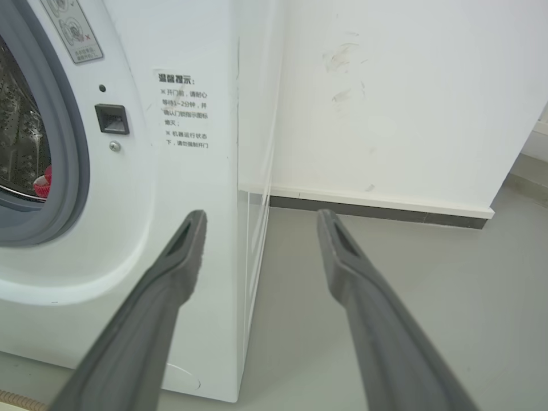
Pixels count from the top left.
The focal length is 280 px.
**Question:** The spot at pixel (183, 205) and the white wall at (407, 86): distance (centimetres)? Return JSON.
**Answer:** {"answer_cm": 68.7}

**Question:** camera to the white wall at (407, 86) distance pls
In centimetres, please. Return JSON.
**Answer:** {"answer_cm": 69.7}

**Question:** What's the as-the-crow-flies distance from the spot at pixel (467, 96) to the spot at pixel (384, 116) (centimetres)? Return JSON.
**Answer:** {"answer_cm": 19.4}

